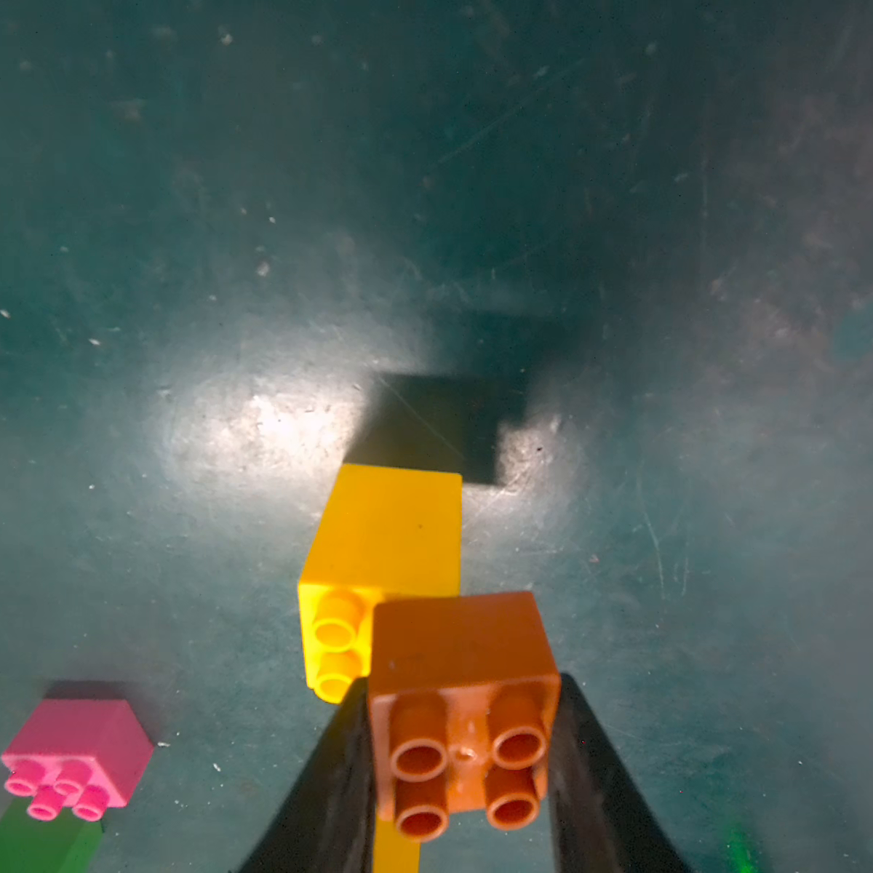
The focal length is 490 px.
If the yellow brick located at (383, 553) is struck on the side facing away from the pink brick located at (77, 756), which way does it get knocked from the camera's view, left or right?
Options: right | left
left
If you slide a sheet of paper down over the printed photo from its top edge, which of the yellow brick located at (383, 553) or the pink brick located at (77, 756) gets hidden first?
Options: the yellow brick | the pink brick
the yellow brick
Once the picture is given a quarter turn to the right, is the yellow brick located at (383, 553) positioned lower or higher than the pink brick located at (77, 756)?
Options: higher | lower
lower
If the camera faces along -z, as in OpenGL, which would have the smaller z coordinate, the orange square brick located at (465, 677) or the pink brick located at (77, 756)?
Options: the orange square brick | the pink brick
the pink brick
